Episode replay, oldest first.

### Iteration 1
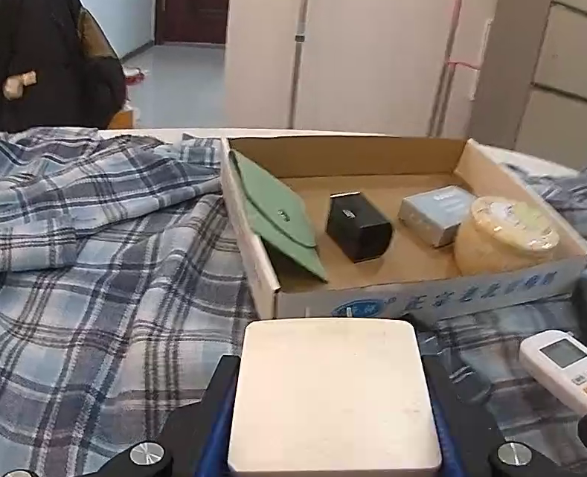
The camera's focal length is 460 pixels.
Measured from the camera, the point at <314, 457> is 8 centimeters away.
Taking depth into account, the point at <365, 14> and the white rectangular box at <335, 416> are 161 centimeters apart.
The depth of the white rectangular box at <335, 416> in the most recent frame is 9 centimeters.

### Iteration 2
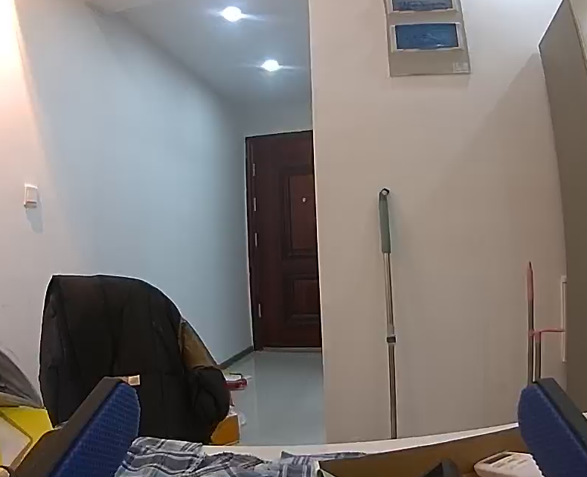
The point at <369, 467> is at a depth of 37 centimeters.
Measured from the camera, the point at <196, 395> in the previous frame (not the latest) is 21 centimeters away.
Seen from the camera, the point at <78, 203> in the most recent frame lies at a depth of 217 centimeters.
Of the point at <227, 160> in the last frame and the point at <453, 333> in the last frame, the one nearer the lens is the point at <453, 333> in the last frame.
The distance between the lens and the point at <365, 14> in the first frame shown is 145 centimeters.
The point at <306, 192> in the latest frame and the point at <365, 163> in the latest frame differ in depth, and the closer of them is the point at <365, 163> in the latest frame.
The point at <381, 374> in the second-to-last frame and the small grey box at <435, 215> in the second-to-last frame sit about 25 centimeters from each other.
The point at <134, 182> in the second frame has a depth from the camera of 269 centimeters.
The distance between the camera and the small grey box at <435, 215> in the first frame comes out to 33 centimeters.
